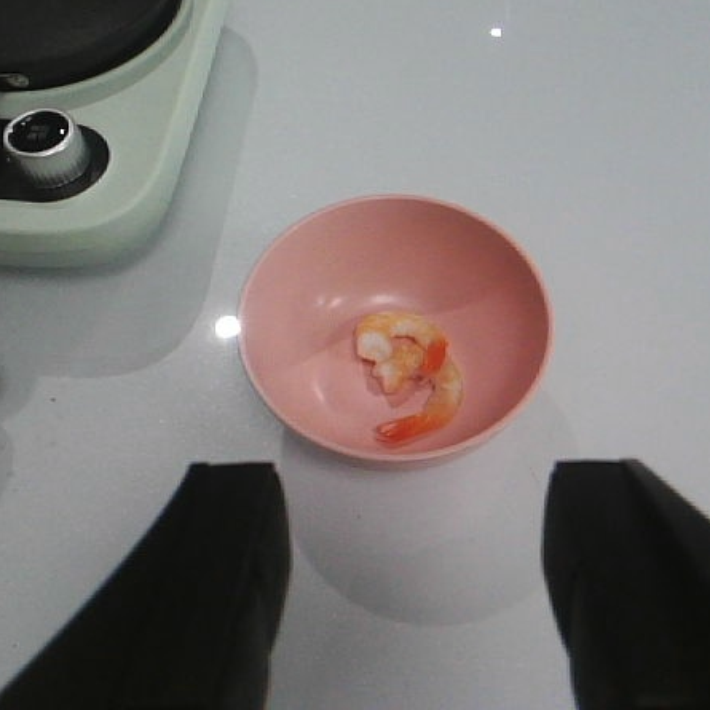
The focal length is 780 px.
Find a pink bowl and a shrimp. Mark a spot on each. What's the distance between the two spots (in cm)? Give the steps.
Pink bowl: pixel (361, 256), depth ≈ 37.9 cm
Shrimp: pixel (439, 410), depth ≈ 35.5 cm
Difference in the image plane ≈ 8.0 cm
Depth difference = 37.9 - 35.5 = 2.4 cm
Distance = √(difference in the image plane² + depth difference²) = √(8.0² + 2.4²) = 8.4 cm
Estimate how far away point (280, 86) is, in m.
0.498
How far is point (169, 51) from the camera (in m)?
0.424
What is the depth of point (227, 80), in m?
0.500
